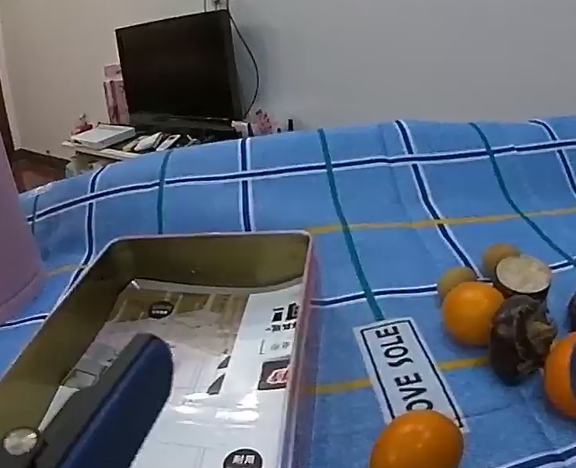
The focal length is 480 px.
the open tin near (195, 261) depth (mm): 336
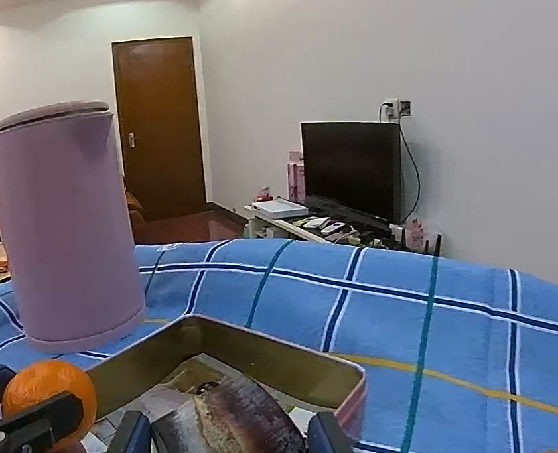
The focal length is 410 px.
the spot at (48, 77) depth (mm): 3602
